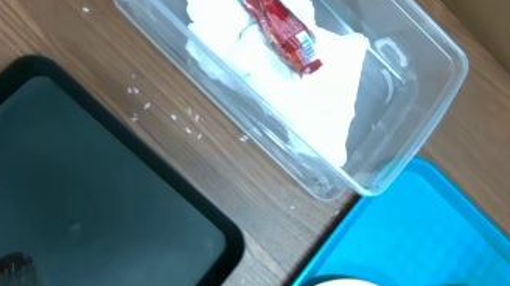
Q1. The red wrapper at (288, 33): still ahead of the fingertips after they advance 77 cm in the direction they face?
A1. No

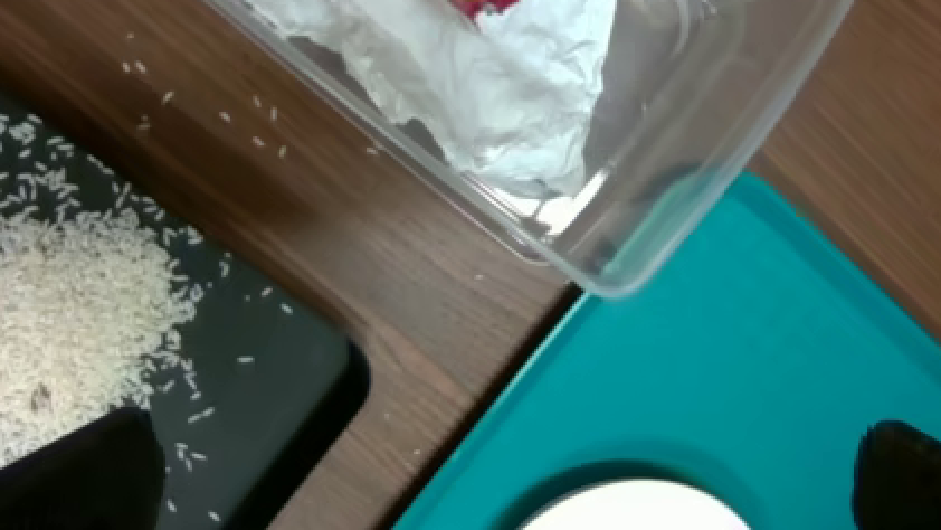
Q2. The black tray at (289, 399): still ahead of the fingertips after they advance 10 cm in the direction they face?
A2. Yes

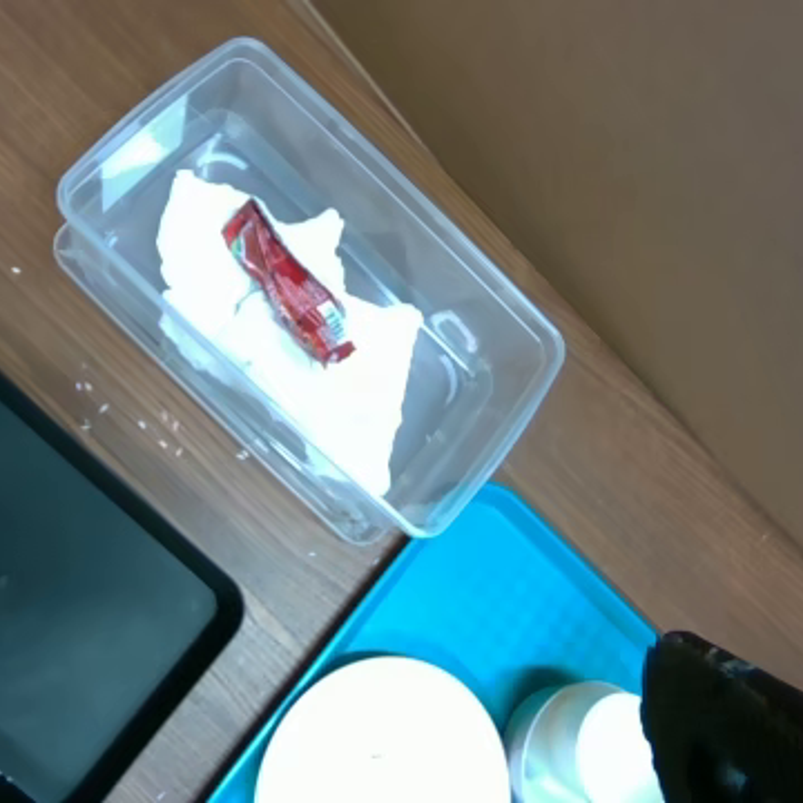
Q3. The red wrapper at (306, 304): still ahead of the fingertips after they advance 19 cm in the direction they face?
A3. Yes

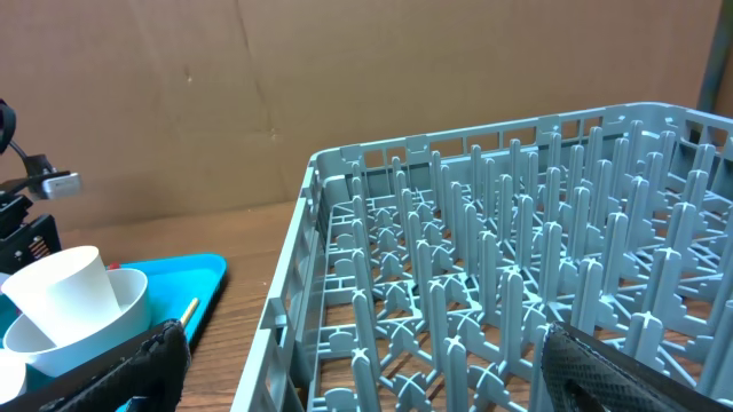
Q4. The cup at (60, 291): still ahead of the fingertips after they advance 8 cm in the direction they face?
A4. Yes

